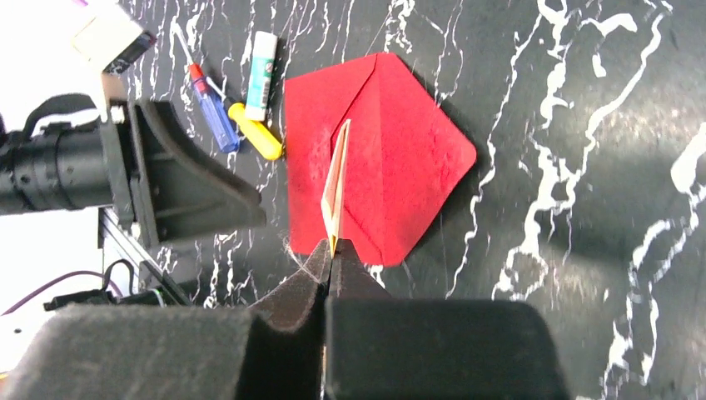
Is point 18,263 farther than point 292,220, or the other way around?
point 18,263

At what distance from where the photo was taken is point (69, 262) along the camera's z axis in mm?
726

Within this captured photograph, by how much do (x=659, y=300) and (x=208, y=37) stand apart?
18.68 inches

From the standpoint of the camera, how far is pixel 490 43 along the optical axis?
0.221 metres

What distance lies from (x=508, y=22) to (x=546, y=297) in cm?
16.5

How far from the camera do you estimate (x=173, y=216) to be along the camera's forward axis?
0.257 meters

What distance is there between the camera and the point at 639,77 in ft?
0.579

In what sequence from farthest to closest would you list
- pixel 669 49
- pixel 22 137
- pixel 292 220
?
pixel 292 220, pixel 22 137, pixel 669 49

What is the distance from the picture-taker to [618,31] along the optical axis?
0.592 feet

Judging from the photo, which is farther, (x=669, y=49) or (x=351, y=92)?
(x=351, y=92)

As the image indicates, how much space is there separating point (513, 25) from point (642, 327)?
7.08 inches

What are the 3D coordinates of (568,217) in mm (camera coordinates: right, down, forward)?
(121, 8, 202)

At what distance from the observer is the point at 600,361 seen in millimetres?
198

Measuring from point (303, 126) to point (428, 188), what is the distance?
14.1 centimetres

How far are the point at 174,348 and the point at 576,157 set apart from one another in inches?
8.63

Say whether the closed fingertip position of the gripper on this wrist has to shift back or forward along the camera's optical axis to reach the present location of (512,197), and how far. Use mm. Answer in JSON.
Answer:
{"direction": "forward", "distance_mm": 72}

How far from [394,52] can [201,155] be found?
190 millimetres

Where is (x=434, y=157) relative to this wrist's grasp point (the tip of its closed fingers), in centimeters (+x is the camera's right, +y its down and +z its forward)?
(6.2, -4.9, 9.5)

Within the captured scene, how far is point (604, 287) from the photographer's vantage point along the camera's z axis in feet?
0.635

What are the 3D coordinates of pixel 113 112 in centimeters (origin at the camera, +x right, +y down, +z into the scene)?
(-15.8, -6.0, 23.5)

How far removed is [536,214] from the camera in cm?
21.3

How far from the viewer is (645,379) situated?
186mm

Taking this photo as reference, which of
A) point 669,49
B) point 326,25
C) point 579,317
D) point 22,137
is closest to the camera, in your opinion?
point 669,49

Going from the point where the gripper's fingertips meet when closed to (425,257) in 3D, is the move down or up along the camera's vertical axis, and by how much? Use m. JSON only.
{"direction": "down", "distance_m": 0.021}

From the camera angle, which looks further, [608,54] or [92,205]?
[92,205]

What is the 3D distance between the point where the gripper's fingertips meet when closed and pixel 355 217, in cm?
14.9

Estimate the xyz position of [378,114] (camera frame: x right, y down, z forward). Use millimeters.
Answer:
(19, -68, 275)
